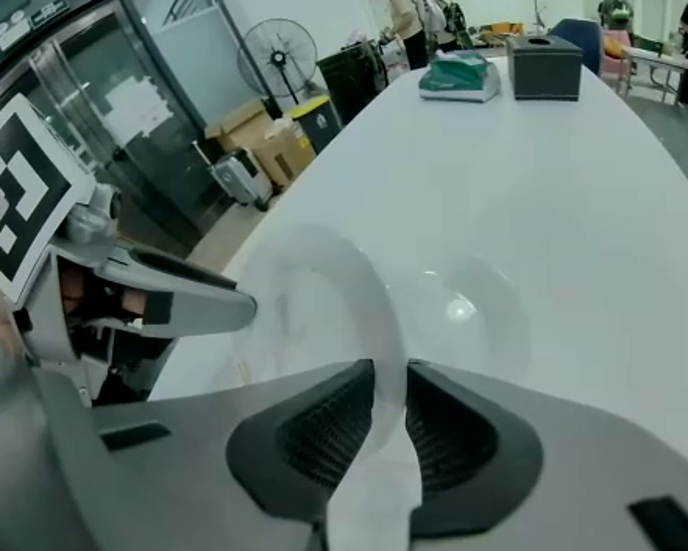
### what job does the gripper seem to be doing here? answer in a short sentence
it seems to be handling a white dish on the white table.

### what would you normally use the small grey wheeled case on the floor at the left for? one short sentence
it's used for carrying clothes and other belongings when travelling.

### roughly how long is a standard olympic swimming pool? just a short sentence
an olympic swimming pool is about 50 metres long.

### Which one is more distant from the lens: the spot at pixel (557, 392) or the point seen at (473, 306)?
The point seen at (473, 306).

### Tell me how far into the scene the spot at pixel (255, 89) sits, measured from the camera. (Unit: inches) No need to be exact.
83 in.

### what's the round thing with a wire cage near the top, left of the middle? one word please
fan

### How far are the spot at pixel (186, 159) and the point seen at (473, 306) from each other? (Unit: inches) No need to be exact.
100 in.

